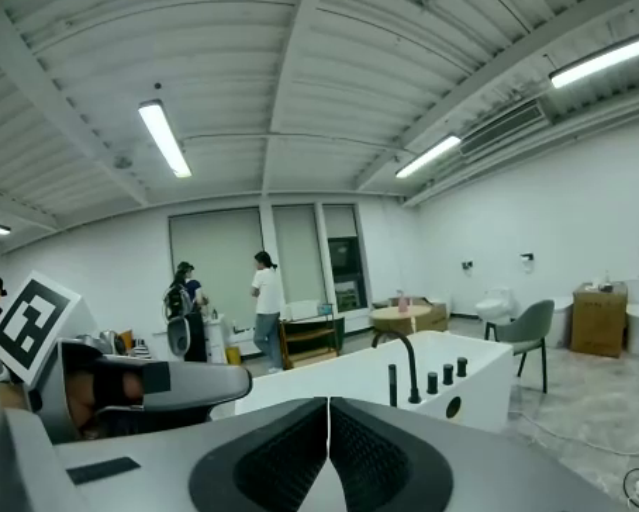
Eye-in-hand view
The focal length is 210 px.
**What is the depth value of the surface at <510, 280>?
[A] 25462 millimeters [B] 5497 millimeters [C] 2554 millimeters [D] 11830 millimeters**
C

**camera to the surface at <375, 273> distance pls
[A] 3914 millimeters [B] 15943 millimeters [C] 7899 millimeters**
A

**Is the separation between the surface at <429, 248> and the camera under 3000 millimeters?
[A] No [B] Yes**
A

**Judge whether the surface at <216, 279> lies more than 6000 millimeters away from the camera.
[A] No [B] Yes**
A

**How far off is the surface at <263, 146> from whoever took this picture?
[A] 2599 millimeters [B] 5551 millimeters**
A

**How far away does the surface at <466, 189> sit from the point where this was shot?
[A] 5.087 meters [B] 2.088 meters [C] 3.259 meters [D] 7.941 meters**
C

